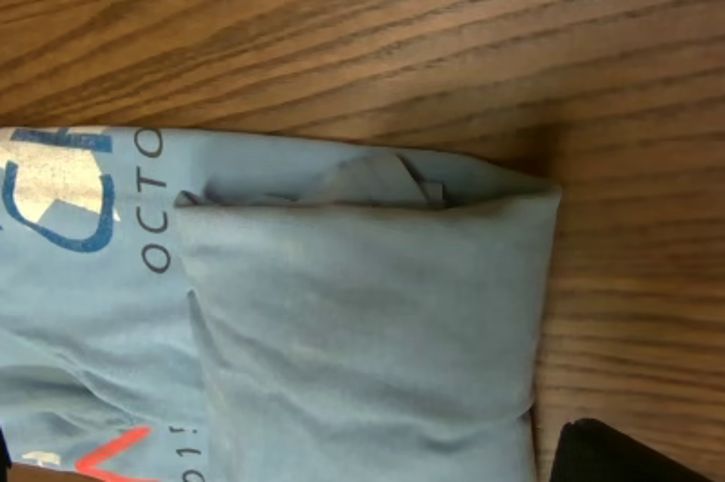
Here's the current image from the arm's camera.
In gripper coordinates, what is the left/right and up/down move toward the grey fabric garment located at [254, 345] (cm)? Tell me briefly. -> Shift 1.0 cm to the left and 5.4 cm down.
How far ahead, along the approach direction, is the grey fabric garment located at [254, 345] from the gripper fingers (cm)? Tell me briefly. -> The grey fabric garment located at [254, 345] is 10.4 cm ahead.
